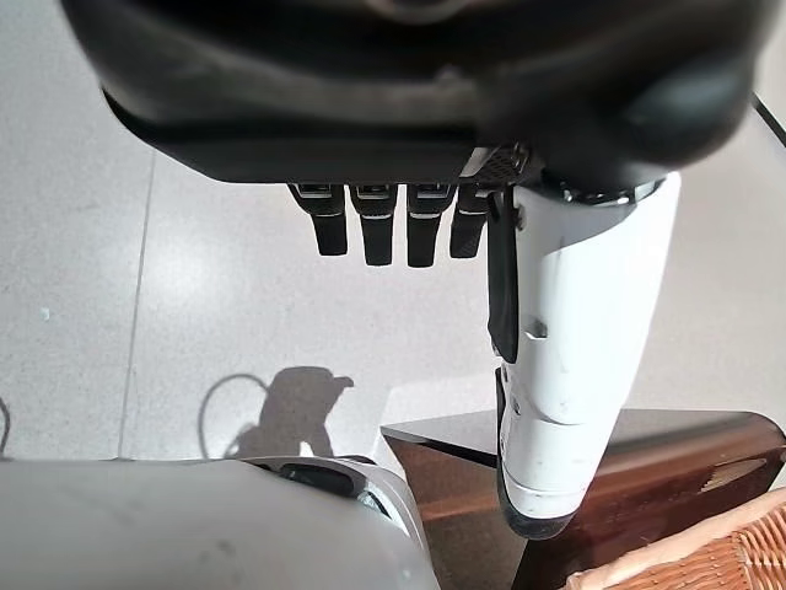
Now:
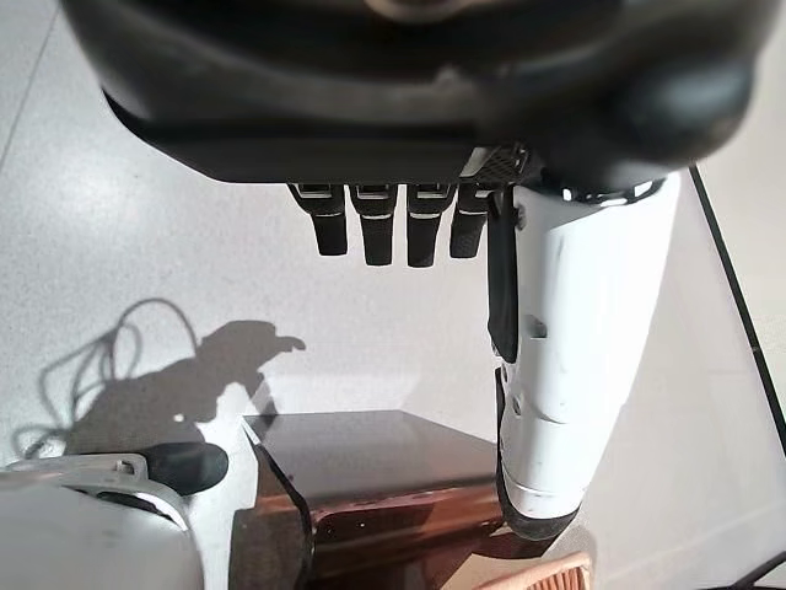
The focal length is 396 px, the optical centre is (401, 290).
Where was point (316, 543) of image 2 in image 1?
hidden
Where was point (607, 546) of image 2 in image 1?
out of view
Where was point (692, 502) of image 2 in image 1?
out of view
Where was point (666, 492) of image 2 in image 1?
out of view
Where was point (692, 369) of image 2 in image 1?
out of view
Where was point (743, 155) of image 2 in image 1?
out of view
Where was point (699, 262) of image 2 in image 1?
out of view
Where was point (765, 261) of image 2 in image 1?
out of view
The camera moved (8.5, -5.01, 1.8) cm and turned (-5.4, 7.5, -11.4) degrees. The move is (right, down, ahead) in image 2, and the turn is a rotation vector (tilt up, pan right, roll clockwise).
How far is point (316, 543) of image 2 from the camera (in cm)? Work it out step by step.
In image 1: hidden, so can't triangulate
Depth: about 26.1 cm
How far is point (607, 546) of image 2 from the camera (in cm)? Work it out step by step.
In image 1: out of view, so can't triangulate
Depth: about 76.8 cm
